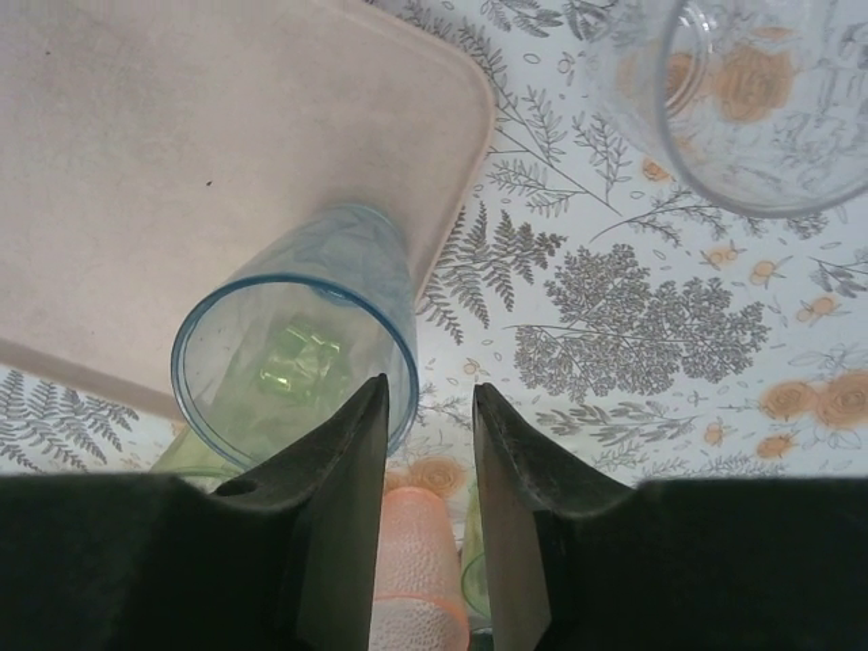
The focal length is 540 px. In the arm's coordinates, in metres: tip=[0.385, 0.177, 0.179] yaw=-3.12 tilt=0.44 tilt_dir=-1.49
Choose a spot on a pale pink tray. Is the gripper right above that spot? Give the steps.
Pale pink tray: pixel (176, 132)
Spot straight below the gripper: (441, 240)
Error right in the image: about -0.139 m
Error up in the image: about 0.056 m
Image right, in the arm's axes = (cos(yaw), sin(yaw)) = (cos(-3.12), sin(-3.12)) = (-1.000, -0.022)
Image up, in the arm's axes = (-sin(yaw), cos(yaw)) = (0.022, -1.000)
Move = error right * image right + error up * image up = -0.139 * (-1.000, -0.022) + 0.056 * (0.022, -1.000) = (0.140, -0.053) m
New position = tip + move = (0.385, 0.177) + (0.140, -0.053) = (0.525, 0.124) m
Distance to move = sqrt(0.140^2 + (-0.053)^2) = 0.150 m
Lined up (within 0.02 m)? 0.150 >= 0.02, so no
